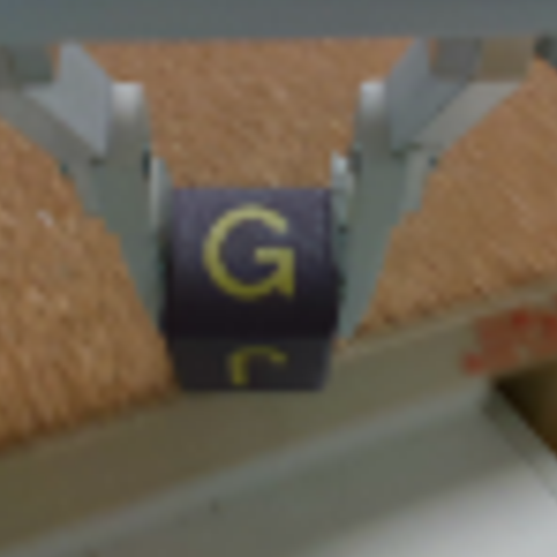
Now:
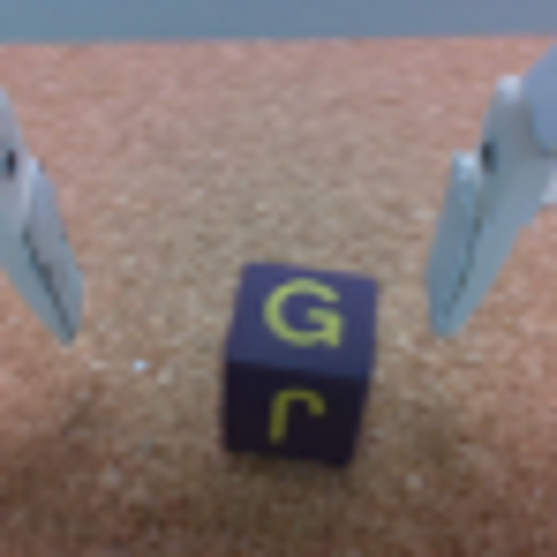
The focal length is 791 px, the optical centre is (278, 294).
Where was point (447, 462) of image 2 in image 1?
hidden
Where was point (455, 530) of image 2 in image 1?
hidden
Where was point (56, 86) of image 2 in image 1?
out of view
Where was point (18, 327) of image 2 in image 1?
out of view
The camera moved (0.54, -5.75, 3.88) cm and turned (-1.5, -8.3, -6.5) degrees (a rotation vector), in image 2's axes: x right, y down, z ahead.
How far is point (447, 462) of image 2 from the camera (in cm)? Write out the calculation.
Match in image 1: hidden, so can't triangulate
Depth ≈ 20.4 cm
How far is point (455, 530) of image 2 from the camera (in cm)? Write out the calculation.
Match in image 1: hidden, so can't triangulate
Depth ≈ 19.1 cm
